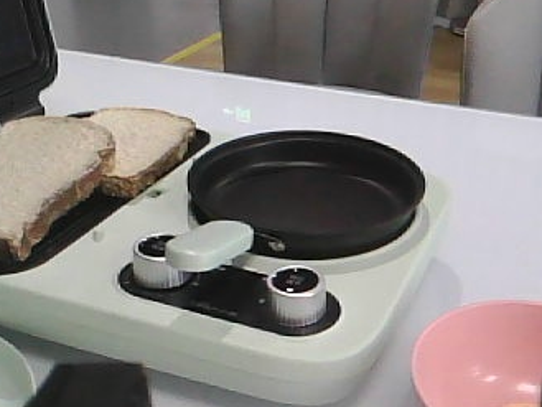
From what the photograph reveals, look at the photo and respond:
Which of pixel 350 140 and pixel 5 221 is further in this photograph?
pixel 350 140

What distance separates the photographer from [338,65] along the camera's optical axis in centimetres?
185.7

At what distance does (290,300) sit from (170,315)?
0.07m

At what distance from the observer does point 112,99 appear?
0.92m

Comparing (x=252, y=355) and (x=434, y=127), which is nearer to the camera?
(x=252, y=355)

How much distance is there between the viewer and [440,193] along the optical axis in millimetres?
576

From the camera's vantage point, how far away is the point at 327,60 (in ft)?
6.12

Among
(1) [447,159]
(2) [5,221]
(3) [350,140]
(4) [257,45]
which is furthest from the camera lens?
(4) [257,45]

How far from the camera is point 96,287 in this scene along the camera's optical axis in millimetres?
471

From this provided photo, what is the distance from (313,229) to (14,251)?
0.18 meters

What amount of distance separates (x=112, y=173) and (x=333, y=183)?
15.8 centimetres

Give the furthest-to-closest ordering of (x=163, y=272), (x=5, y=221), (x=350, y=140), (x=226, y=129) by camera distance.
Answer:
(x=226, y=129) → (x=350, y=140) → (x=5, y=221) → (x=163, y=272)

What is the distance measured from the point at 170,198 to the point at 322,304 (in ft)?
0.57

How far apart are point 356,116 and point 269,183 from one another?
0.31 meters

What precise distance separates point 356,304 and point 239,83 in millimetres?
565

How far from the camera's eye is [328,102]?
36.19 inches

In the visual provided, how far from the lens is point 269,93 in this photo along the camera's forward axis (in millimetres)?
946

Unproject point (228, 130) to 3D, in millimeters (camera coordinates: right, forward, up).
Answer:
(-44, 842, 75)

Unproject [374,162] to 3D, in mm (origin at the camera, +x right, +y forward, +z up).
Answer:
(78, 602, 31)

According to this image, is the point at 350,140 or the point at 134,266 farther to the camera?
the point at 350,140

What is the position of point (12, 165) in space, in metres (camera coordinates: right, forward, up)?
(-0.172, 0.556, 0.025)

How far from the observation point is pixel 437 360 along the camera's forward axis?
0.42 m

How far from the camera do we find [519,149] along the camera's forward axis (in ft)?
2.64
